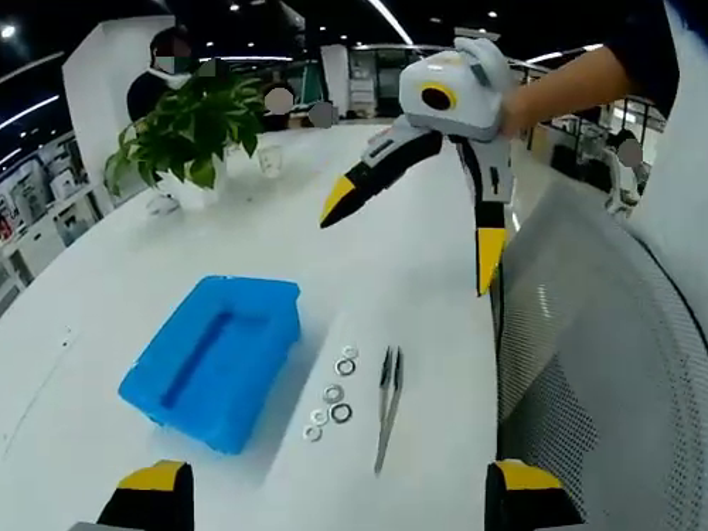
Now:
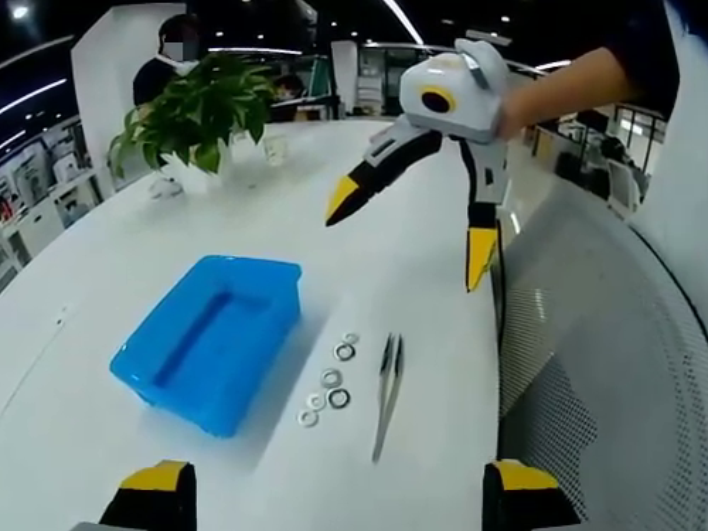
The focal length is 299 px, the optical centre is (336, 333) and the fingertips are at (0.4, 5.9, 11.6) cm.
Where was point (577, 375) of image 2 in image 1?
[576, 376]
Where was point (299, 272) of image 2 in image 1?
[298, 291]
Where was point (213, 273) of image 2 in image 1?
[213, 294]
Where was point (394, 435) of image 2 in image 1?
[396, 446]
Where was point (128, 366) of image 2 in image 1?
[136, 388]
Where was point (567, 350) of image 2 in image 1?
[565, 350]
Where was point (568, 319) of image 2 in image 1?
[567, 317]
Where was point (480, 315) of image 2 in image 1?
[479, 320]
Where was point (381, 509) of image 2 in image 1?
[384, 518]
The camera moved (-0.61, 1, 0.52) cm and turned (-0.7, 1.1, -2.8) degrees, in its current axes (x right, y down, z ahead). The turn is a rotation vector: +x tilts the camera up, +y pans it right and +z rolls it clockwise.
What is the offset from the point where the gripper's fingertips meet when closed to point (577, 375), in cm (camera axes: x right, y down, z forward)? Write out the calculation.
Match in image 1: (576, 376)
Lens distortion: too large to triangulate
Depth ~ 20.9 cm
Right of the camera ~ 22.3 cm
Down from the camera ~ 3.9 cm
Offset = (right, down, depth) - fingertips = (22.3, 3.9, 20.9) - (0.4, 5.9, 11.6) = (21.9, -2.0, 9.3) cm
Between the fingers? no
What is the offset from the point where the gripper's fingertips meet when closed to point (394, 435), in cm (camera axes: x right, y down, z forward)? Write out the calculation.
Match in image 1: (396, 446)
Lens distortion: small
Without the rotation = (396, 446) rotated by (0.7, -1.1, 2.8) degrees = (384, 444)
Parallax in x = 384 - 394 = -10 px
Pixels from centre = 384 - 336 = 48 px
Depth = (focal length * move right - pixels from centre * move ahead) / parallax = (299 * (-0.61) - 48 * 0.52) / (-10) = (-182.39 - 24.96) / (-10) = -207.35 / (-10) = 20.7 cm
Right of the camera ~ 4.3 cm
Down from the camera ~ 7.4 cm
Offset = (right, down, depth) - fingertips = (4.3, 7.4, 20.7) - (0.4, 5.9, 11.6) = (3.9, 1.5, 9.1) cm
Between the fingers? no
